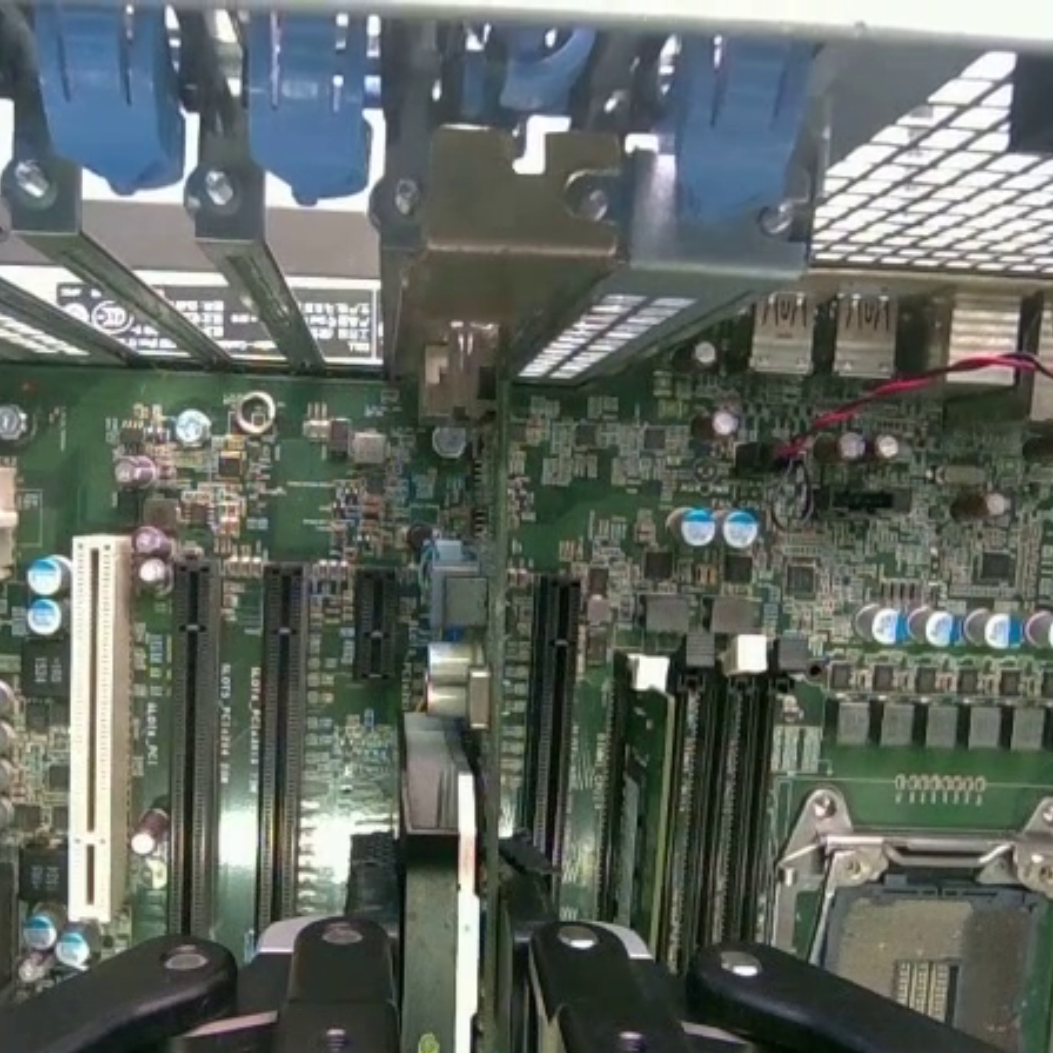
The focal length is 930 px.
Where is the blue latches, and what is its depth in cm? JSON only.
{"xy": [99, 97], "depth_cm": 8.6}
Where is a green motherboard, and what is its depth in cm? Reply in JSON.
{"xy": [287, 471], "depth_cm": 21.1}
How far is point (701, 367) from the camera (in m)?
0.21
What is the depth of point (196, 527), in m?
0.21
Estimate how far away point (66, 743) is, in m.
0.21
